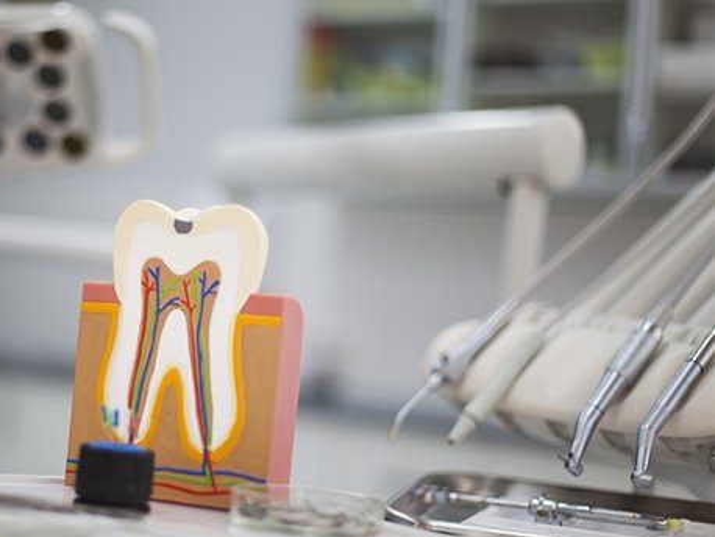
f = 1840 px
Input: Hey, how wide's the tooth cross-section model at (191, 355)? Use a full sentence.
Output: The true width of the tooth cross-section model at (191, 355) is 11.4 cm.
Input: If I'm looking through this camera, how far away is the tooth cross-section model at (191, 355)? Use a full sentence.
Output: The tooth cross-section model at (191, 355) lies at roughly 94.2 cm from the camera.
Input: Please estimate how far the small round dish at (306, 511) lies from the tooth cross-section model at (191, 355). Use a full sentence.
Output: The Euclidean distance from the small round dish at (306, 511) to the tooth cross-section model at (191, 355) measures 11.1 cm.
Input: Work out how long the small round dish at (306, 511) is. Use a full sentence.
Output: Taking its longest dimension, the small round dish at (306, 511) measures about 7.2 cm.
